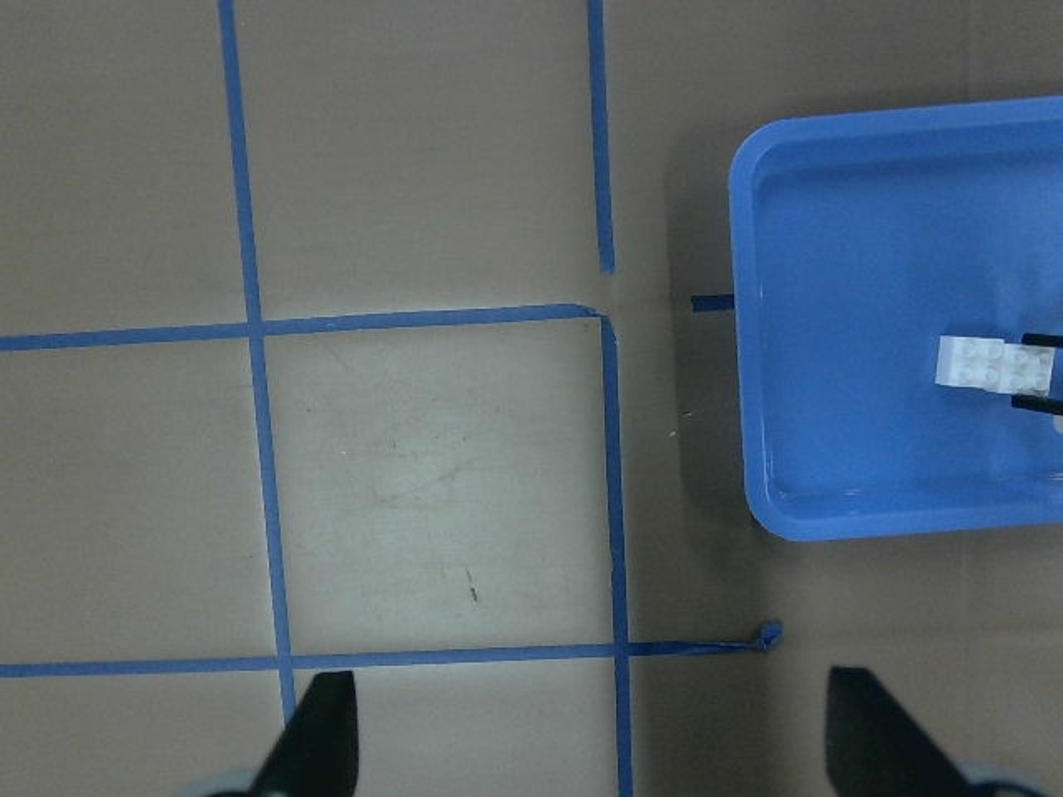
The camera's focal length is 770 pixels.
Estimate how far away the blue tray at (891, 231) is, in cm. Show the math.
Real size ~ 26.5 cm
Edges: (894, 111), (916, 531)
Size in pixels = sqrt((916 - 894)**2 + (531 - 111)**2) = 421 px
Depth = focal length * real size / size in pixels = 770 * 26.5 / 421 = 48.5 cm
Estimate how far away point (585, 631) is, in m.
0.543
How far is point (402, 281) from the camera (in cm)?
52.0
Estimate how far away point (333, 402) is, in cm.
53.0
